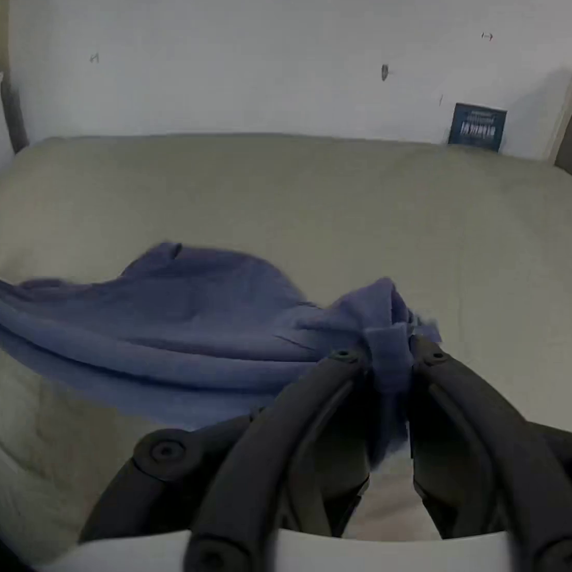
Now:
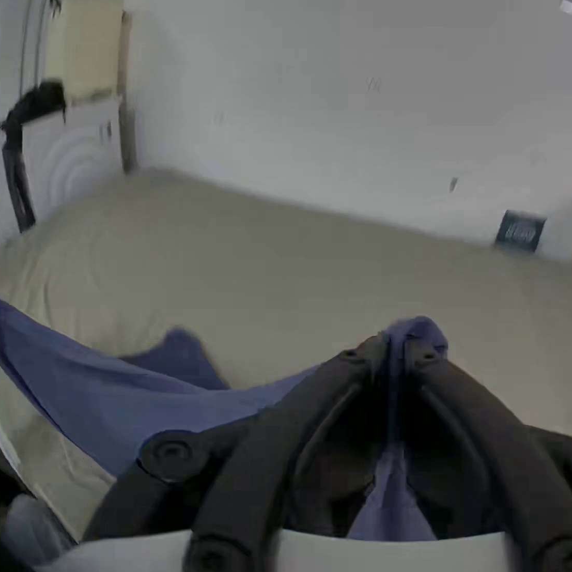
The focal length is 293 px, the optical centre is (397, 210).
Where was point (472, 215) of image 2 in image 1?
[415, 113]
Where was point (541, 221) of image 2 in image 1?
[500, 113]
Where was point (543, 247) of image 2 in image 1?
[508, 143]
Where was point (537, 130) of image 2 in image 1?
[487, 1]
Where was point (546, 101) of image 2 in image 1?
out of view
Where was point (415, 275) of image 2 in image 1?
[343, 191]
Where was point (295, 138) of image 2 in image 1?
[178, 53]
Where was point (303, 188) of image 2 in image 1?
[195, 114]
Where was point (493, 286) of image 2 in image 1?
[457, 193]
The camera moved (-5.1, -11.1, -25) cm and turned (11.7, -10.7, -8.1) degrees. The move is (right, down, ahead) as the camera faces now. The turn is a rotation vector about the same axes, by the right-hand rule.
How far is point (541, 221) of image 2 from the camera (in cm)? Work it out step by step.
Same point in image 1: (500, 113)
Lens distortion: too large to triangulate
Depth by eye ≈ 106.3 cm
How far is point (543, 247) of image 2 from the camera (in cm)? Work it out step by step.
Same point in image 1: (508, 143)
Lens distortion: too large to triangulate
Depth by eye ≈ 110.2 cm
